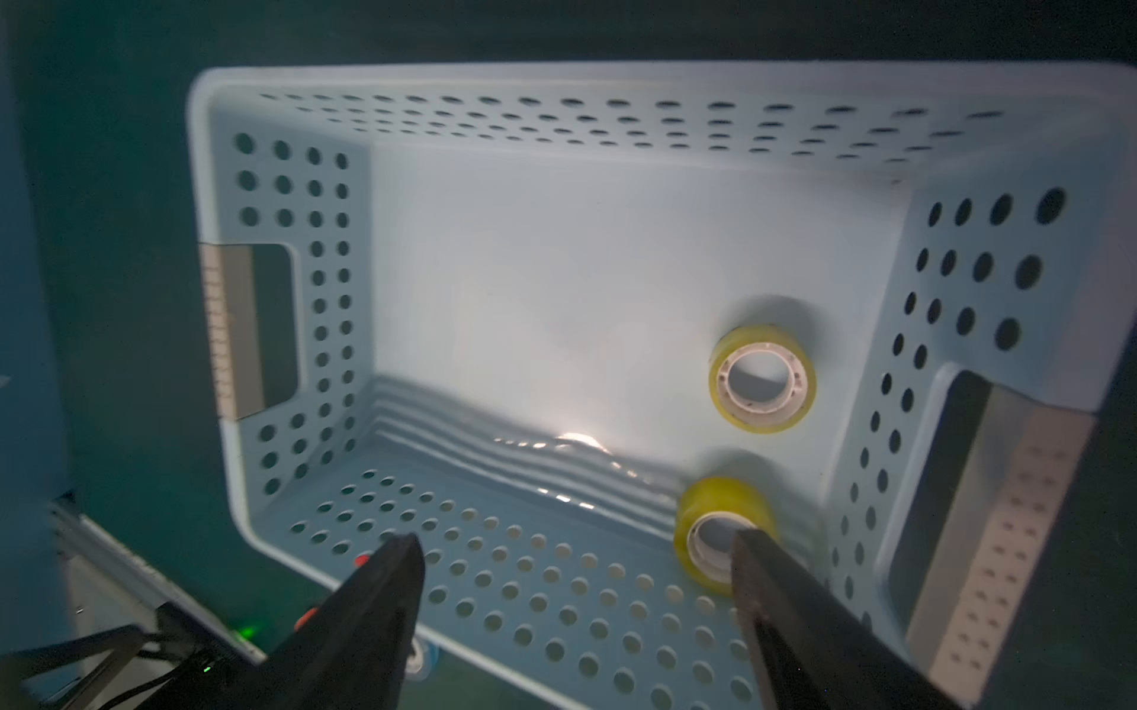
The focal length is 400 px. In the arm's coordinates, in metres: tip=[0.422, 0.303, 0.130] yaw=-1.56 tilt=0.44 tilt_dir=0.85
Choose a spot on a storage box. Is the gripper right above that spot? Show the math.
Storage box: pixel (289, 183)
Spot straight below the gripper: (645, 408)
Gap right in the image ≈ -0.167 m
Gap up in the image ≈ 0.103 m
Image right, in the arm's axes = (cos(yaw), sin(yaw)) = (cos(-1.56), sin(-1.56)) = (0.011, -1.000)
Image up, in the arm's axes = (-sin(yaw), cos(yaw)) = (1.000, 0.011)
Move = gap right × image right + gap up × image up = -0.167 × (0.011, -1.000) + 0.103 × (1.000, 0.011) = (0.101, 0.168) m
Target = tip + move = (0.422, 0.303) + (0.101, 0.168) = (0.523, 0.471) m
Length of the move = √(0.101² + 0.168²) = 0.196 m
Lined up (within 0.02 m)? 0.196 ≥ 0.02, so no
